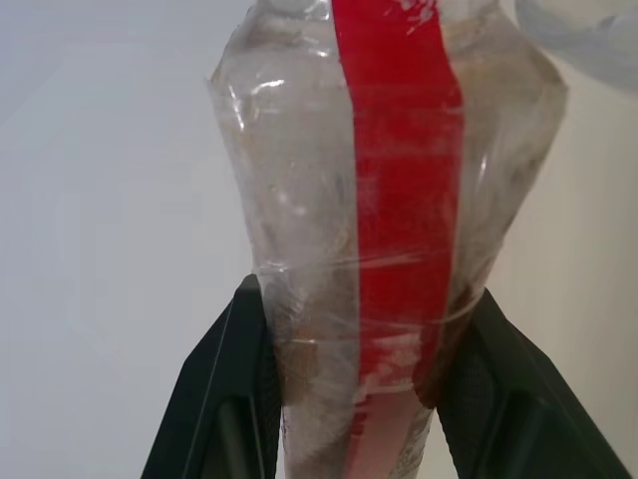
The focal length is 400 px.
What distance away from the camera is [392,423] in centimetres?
7.2

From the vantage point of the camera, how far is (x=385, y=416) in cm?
7.1

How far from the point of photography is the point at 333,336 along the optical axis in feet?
0.211

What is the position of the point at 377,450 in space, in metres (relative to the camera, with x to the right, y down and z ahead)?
(0.011, 0.041, 0.077)

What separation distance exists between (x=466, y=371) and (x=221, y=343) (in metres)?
0.041

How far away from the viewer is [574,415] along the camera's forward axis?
0.063m

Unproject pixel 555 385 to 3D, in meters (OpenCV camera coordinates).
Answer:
(0.039, 0.024, 0.065)

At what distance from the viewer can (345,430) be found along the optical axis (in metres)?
0.073

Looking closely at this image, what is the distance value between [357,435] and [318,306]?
29 millimetres

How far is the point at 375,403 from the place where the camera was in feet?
0.226

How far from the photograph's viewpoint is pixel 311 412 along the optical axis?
0.240ft

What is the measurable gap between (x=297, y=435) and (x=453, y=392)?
1.26 inches

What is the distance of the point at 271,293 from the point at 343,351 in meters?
0.015

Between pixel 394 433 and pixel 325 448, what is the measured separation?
14 mm

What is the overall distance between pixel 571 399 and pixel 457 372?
0.018 metres

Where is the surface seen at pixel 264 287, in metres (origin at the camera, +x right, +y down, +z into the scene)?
(-0.009, 0.008, 0.068)

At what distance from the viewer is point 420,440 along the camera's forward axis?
3.24 inches

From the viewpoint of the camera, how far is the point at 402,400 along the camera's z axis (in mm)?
69
